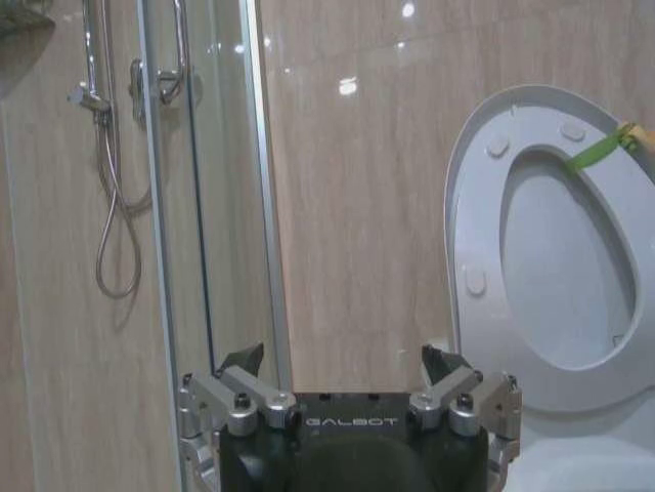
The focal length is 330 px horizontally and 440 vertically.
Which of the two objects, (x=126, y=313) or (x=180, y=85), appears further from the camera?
(x=126, y=313)

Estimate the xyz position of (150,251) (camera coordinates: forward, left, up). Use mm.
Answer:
(1015, 540, -1)

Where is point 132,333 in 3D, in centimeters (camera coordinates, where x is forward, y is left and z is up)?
(102.5, 60.2, -19.0)

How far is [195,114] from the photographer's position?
595 millimetres

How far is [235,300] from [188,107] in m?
0.328

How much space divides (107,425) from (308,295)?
27.54 inches

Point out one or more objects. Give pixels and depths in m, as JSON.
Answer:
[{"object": "lid", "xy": [568, 278], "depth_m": 0.601}]

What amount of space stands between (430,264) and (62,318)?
45.14 inches

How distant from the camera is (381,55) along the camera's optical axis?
0.943m

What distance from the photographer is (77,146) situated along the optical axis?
1076mm

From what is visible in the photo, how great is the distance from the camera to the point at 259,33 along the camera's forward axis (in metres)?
0.973

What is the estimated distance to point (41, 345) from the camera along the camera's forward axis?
3.540ft

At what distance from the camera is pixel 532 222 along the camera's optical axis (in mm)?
629

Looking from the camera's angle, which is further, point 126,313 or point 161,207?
point 126,313

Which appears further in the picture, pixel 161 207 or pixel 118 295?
pixel 118 295

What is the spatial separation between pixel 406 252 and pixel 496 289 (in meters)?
0.375

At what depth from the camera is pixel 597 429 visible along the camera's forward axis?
49.4 cm

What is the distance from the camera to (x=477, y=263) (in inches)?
22.68
